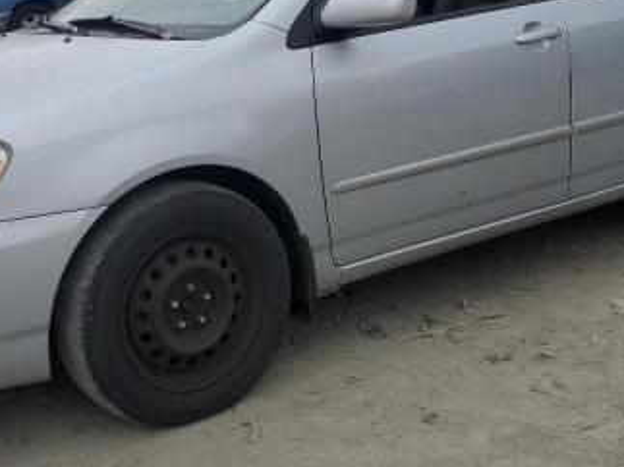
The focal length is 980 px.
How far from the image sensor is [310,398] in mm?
3113

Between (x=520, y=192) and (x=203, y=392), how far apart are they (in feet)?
4.71

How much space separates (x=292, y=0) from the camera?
3.04 m

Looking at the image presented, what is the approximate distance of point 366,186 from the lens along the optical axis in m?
3.17

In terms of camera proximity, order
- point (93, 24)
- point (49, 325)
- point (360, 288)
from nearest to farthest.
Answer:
point (49, 325), point (93, 24), point (360, 288)

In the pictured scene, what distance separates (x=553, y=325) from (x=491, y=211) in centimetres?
47

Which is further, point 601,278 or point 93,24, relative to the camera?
point 601,278

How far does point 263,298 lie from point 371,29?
0.94 meters

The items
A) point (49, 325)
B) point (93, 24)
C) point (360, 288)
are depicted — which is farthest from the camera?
point (360, 288)

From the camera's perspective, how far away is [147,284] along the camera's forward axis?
2.76 metres

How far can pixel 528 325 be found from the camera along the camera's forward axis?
3641 millimetres

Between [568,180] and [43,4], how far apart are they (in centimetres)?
1128

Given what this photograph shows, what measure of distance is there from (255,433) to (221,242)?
56 cm

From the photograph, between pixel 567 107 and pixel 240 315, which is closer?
pixel 240 315

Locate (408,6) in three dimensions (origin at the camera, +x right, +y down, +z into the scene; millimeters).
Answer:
(293, -688, 2945)

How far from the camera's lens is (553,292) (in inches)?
155

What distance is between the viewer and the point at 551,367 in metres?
3.31

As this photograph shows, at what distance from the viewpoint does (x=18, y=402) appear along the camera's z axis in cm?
312

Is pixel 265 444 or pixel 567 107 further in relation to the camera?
pixel 567 107

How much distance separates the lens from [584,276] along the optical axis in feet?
13.5

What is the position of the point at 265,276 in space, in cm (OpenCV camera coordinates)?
(-14, 13, 296)

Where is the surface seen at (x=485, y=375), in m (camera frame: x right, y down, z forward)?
(0.56, 0.45, 3.26)

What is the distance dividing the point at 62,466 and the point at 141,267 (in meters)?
0.59
